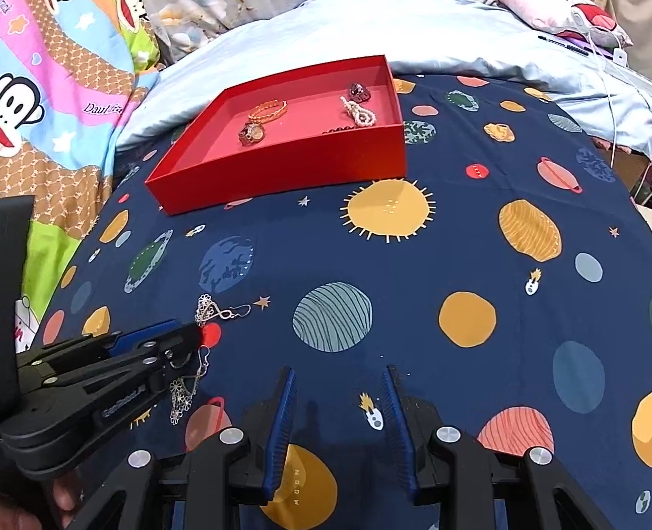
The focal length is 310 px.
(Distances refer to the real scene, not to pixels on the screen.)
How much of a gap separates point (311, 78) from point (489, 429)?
452 mm

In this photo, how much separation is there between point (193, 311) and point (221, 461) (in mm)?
172

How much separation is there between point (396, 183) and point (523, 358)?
0.165 metres

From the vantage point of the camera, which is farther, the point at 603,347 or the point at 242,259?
the point at 242,259

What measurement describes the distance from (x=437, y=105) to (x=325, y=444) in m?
0.365

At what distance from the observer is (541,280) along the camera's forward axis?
0.545 ft

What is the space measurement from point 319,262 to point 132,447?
0.627ft

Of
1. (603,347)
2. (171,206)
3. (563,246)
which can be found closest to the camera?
(603,347)

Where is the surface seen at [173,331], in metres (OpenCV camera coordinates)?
(-0.093, 0.038, 0.171)

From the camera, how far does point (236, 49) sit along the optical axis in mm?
721

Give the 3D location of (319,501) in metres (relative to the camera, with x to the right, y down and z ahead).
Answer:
(-0.004, 0.117, 0.123)

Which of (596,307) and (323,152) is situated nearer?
(596,307)

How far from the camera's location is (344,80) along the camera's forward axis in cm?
39.0

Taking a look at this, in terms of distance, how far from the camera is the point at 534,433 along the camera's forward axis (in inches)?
4.57

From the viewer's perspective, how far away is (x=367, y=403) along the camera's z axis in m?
0.151

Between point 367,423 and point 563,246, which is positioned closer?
point 367,423

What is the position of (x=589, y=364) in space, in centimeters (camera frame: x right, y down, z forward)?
(15.3, 5.3, 12.6)

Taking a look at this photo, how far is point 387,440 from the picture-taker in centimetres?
13.6

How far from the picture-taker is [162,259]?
0.868ft

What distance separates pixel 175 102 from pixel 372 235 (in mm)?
518

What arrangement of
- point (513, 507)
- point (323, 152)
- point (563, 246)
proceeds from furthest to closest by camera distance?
1. point (323, 152)
2. point (563, 246)
3. point (513, 507)

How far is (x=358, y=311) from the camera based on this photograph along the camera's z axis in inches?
7.31

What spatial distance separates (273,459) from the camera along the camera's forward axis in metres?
0.069
